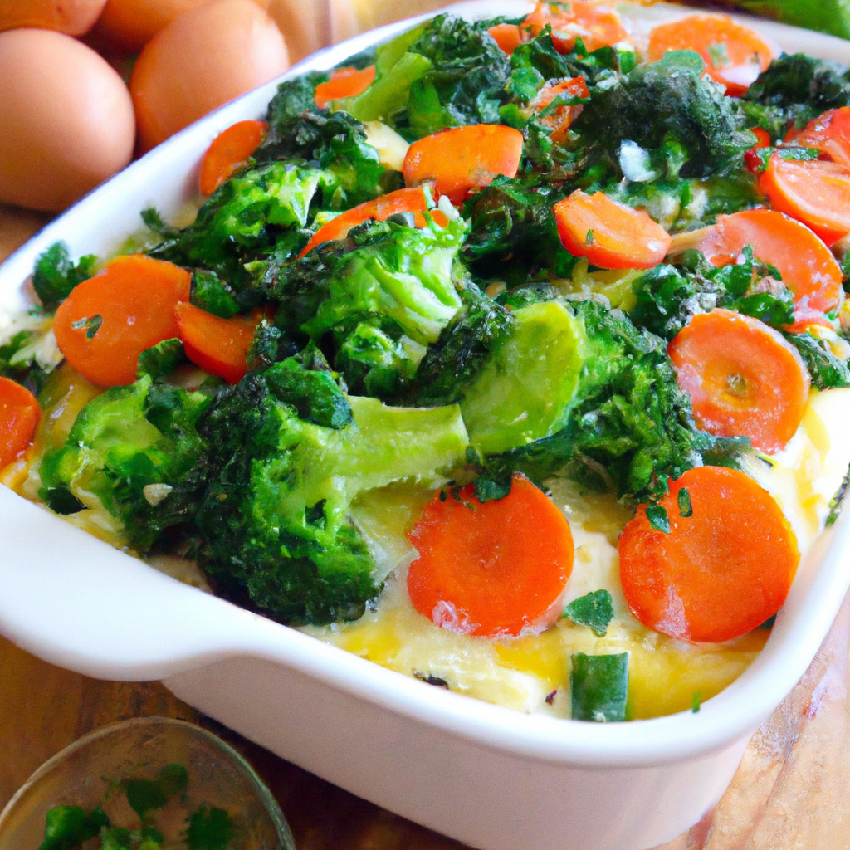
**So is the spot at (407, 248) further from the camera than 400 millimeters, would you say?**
no

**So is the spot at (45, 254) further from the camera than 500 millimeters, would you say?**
no

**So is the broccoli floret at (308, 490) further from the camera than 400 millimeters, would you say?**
no

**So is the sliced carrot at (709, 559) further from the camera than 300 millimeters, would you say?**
no

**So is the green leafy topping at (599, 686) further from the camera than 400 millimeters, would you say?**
no

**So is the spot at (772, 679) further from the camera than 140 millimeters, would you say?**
yes

